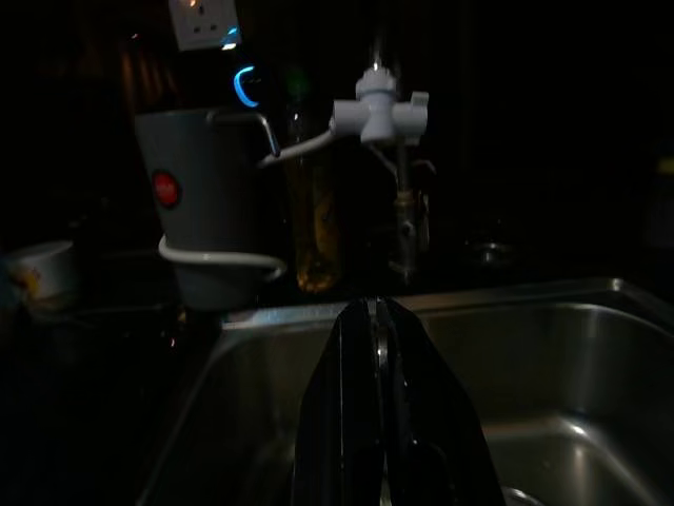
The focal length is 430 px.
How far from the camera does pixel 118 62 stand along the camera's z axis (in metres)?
0.55

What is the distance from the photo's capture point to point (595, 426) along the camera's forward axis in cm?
51.3

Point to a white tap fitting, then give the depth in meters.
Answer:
(379, 115), 0.356 meters

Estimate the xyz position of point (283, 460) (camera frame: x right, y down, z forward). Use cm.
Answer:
(-6.7, 27.1, 53.5)

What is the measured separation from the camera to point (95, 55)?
54.4cm

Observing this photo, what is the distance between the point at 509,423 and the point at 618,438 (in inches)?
4.69

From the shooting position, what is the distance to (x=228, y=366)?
483 mm

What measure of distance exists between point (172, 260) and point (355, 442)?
0.49m

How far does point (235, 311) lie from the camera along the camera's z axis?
0.54 m

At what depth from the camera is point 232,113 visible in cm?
45.0

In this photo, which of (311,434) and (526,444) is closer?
(311,434)

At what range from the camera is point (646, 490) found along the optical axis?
44.7cm

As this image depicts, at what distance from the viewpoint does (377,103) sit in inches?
14.02

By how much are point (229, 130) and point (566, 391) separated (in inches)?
20.16

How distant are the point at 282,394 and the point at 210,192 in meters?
0.26

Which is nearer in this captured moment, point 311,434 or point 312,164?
point 311,434

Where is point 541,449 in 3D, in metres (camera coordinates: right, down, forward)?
(0.257, 0.256, 0.529)
